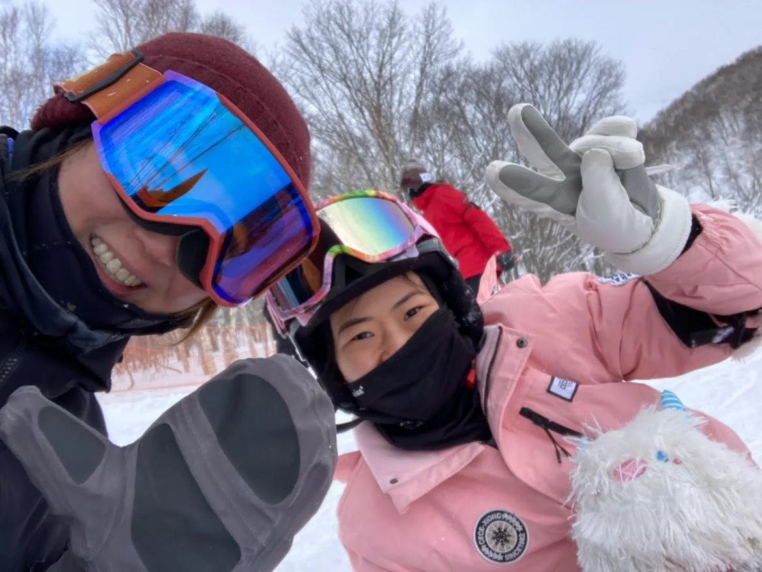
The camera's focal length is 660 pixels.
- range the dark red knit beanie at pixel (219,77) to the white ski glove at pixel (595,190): 343 millimeters.
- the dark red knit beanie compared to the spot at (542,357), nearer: The dark red knit beanie.
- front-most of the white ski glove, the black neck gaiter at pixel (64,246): The black neck gaiter.
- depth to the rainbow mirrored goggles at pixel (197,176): 523 millimeters.
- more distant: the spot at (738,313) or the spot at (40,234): The spot at (738,313).
